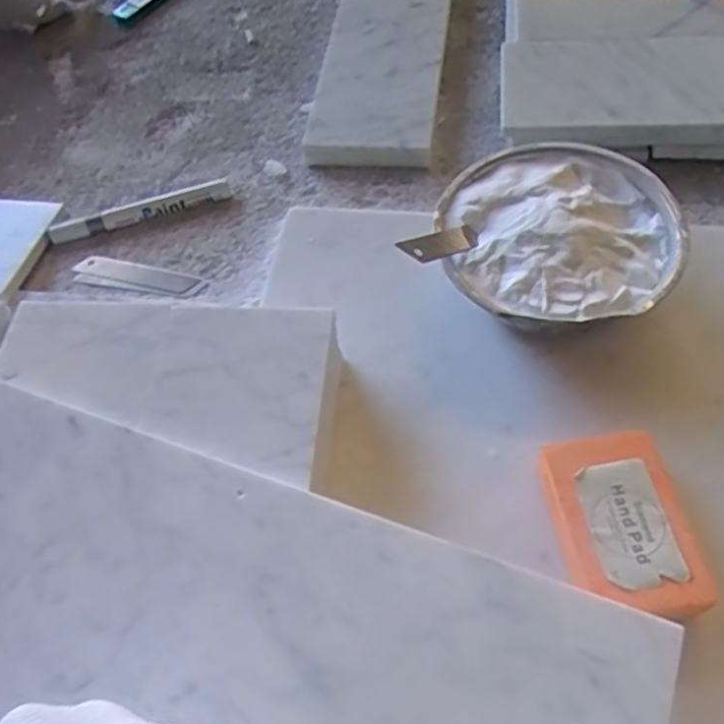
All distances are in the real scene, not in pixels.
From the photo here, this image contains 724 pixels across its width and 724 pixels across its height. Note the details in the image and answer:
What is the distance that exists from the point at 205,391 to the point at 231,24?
426 mm

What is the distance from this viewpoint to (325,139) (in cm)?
53.9

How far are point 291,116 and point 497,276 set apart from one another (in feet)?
0.887

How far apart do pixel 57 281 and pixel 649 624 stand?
452 millimetres

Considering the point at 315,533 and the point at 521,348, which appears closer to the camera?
the point at 315,533

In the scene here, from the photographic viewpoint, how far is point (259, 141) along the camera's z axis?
0.575 meters

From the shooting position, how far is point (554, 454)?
0.363m

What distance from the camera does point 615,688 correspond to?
0.281 metres

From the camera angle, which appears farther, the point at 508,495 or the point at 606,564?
the point at 508,495

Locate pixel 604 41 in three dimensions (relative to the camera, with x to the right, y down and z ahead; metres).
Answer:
(0.182, -0.240, 0.517)

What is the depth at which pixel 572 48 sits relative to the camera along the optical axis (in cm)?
52.2

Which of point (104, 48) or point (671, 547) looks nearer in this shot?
point (671, 547)

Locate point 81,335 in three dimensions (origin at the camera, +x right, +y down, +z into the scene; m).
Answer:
(-0.172, -0.016, 0.422)

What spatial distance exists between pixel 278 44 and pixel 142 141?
0.154m

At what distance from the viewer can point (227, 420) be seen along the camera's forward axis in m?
0.380

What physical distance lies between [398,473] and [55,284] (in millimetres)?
303

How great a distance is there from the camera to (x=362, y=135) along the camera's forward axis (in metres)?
0.534

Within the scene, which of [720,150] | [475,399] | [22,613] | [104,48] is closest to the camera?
[22,613]

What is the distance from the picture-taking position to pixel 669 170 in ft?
1.656

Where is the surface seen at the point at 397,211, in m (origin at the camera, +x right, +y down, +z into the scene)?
(0.027, -0.112, 0.510)

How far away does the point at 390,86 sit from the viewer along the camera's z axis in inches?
21.96

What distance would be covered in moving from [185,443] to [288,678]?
134 millimetres

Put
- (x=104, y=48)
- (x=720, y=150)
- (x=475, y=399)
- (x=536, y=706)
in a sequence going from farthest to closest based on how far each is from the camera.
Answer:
1. (x=104, y=48)
2. (x=720, y=150)
3. (x=475, y=399)
4. (x=536, y=706)
